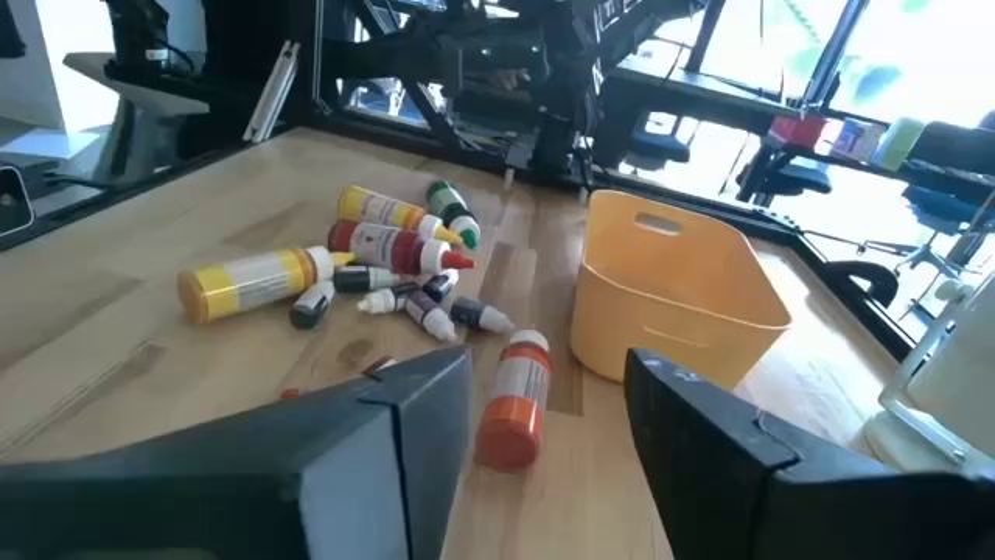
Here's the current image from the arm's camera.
<question>how far do the fingers have to go forward to get to the green bottle at 446,204</question>
<answer>41.9 cm</answer>
<question>Please say distance from gripper finger tip until the orange-capped bottle at 509,433.</question>
<answer>16.0 cm</answer>
<question>Within 4 cm, is the end effector aimed at the green bottle at 446,204?</question>
<answer>nope</answer>
